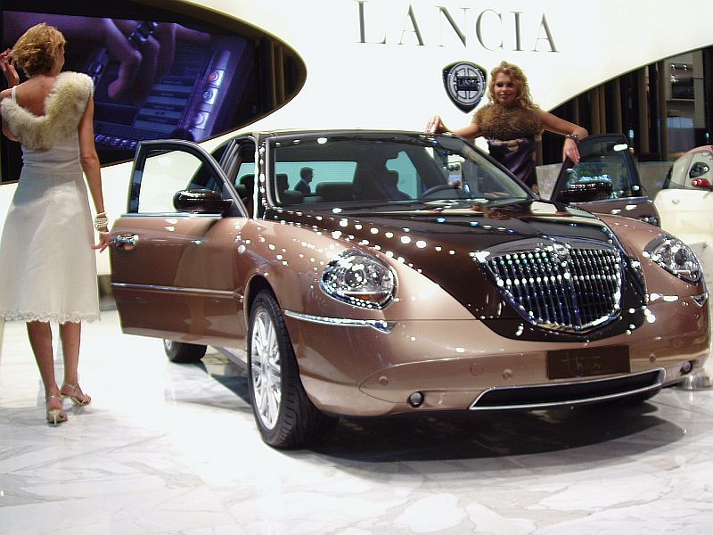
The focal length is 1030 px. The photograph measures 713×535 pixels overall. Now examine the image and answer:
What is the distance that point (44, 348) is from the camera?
15.5ft

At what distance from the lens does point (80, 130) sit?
464 cm

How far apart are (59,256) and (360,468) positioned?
1.84 meters

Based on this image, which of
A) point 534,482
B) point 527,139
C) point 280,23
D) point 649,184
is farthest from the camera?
point 649,184

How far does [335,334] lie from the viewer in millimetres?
3451

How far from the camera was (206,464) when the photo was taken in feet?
12.3

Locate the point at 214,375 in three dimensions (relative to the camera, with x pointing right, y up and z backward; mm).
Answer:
(-782, -595, -5648)

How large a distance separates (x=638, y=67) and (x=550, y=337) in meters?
8.73

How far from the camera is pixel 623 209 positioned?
552cm

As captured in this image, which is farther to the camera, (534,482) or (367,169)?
(367,169)

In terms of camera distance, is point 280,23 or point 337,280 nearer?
point 337,280

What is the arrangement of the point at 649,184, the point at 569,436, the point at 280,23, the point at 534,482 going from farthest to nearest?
the point at 649,184 → the point at 280,23 → the point at 569,436 → the point at 534,482

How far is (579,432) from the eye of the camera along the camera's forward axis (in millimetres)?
4039

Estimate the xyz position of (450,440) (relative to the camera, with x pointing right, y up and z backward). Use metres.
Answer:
(0.36, -0.67, -3.96)

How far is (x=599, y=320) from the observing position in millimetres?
3572

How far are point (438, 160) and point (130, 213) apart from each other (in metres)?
1.61

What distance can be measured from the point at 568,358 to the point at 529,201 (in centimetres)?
116

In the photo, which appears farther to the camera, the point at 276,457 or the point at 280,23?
the point at 280,23

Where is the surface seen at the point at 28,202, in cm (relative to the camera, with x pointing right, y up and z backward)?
(-147, 29, -461)

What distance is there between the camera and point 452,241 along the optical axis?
3576mm

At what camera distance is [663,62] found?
11656mm

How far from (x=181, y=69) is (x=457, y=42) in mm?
2812

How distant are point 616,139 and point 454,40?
493 centimetres
